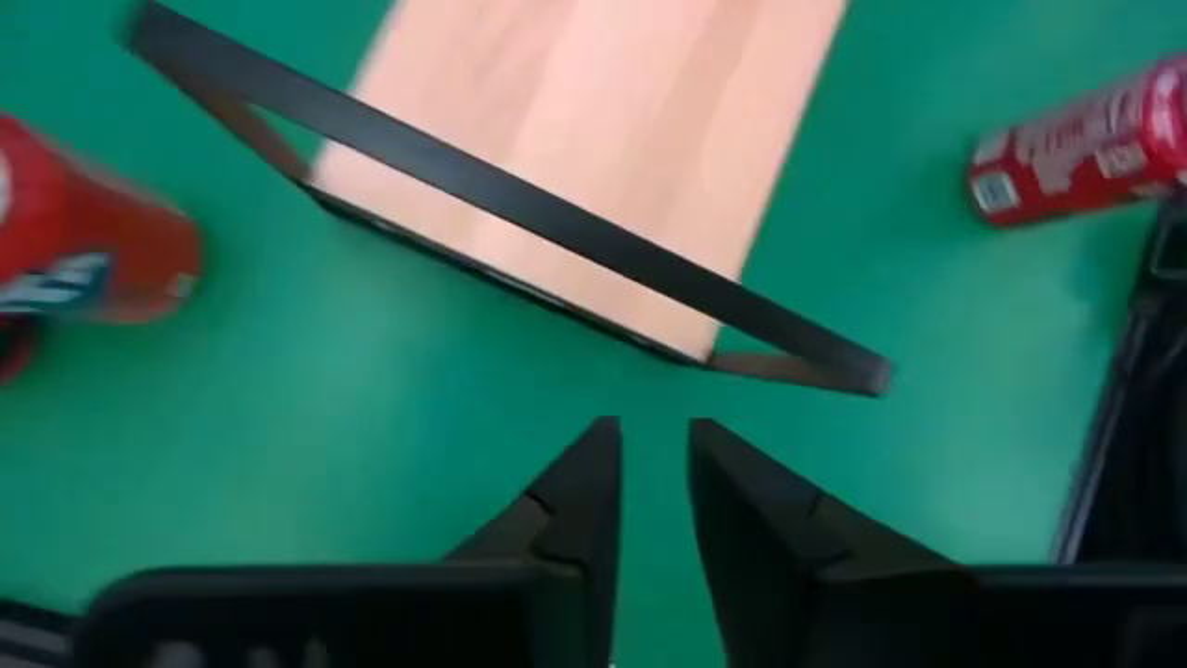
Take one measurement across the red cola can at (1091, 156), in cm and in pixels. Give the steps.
Actual size: about 5.7 cm
Endpoints: (1070, 105), (1113, 205)
Size in pixels = sqrt((1113 - 1070)^2 + (205 - 105)^2) = 109 px
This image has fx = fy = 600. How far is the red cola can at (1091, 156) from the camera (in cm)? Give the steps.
Distance = focal length * actual size / size in pixels = 600 * 5.7 / 109 = 31.4 cm
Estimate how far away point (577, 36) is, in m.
0.281
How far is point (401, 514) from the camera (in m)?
0.297
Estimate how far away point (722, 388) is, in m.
0.348
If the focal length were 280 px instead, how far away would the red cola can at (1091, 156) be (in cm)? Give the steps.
Distance = focal length * actual size / size in pixels = 280 * 5.7 / 109 = 14.6 cm
